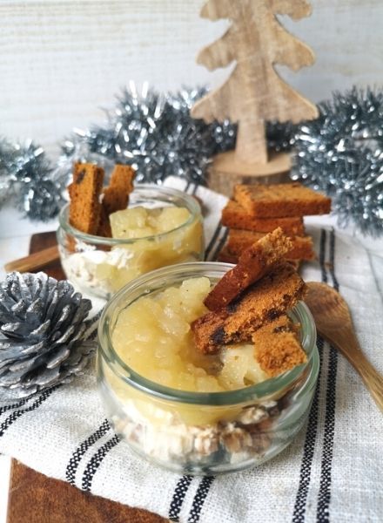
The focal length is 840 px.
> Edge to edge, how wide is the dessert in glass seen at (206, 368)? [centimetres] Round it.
Probably around 8 cm.
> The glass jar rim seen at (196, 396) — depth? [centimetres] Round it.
Roughly 30 cm.
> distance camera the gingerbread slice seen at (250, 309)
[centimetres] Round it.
About 34 cm from the camera.
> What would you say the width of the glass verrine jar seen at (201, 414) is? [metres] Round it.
I'd put it at 0.08 m.
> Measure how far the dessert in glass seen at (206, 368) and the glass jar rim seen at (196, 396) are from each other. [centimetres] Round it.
Somewhere around 3 cm.
